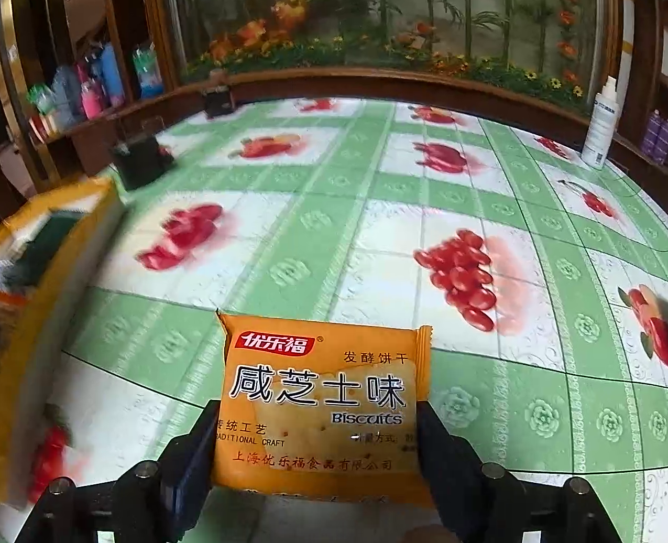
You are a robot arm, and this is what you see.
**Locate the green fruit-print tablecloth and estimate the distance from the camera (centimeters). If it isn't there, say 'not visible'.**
[374, 231], 22.8 centimetres

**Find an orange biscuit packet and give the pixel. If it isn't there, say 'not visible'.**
[321, 388]

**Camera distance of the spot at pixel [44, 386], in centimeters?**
12.8 centimetres

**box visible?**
Yes

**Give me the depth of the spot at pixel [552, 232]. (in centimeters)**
23.9 centimetres

